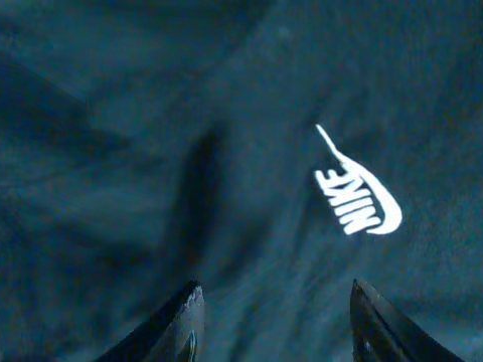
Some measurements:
**Based on this wrist cam shot, is the black fabric near x=143, y=106 left of where the TCP is now?**
Yes

**If the end effector travels 61mm straight along where it's pointed, does it stop short of the black fabric near x=143, y=106?**
No

